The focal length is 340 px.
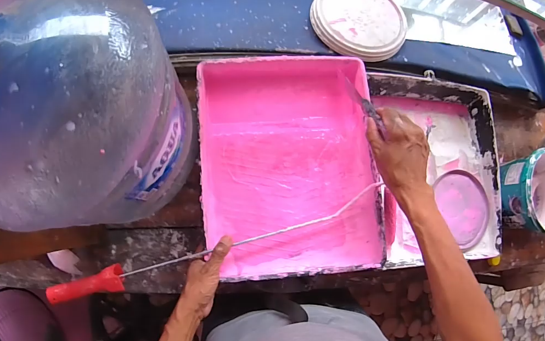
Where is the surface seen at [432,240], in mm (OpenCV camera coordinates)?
(186, 76, 354)

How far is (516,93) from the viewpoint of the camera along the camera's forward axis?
0.626 m

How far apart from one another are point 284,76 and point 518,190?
1.586 ft

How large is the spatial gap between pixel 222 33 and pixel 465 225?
1.915 ft

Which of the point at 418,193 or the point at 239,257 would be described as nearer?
the point at 418,193

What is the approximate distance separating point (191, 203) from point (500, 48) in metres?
1.126

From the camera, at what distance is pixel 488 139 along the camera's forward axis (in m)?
0.589

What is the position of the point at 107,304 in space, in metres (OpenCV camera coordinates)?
(-0.687, 0.527, 1.194)

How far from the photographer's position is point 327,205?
1.766 ft

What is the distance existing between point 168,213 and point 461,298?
0.474m

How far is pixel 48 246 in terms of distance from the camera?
0.367 meters

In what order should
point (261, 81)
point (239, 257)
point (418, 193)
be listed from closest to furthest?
1. point (418, 193)
2. point (239, 257)
3. point (261, 81)

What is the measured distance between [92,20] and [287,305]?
1.377 ft

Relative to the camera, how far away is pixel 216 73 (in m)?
0.548

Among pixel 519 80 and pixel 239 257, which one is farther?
pixel 519 80

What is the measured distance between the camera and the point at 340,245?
0.520m

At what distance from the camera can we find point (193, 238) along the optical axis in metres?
0.568

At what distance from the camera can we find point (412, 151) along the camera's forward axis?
38.5 centimetres

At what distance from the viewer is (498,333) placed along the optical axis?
0.937 ft

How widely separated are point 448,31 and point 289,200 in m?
0.848

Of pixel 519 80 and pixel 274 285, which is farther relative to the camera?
pixel 519 80

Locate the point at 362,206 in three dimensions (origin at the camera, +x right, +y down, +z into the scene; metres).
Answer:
(0.147, 0.057, 0.538)

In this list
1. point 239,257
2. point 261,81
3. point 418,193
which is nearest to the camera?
point 418,193
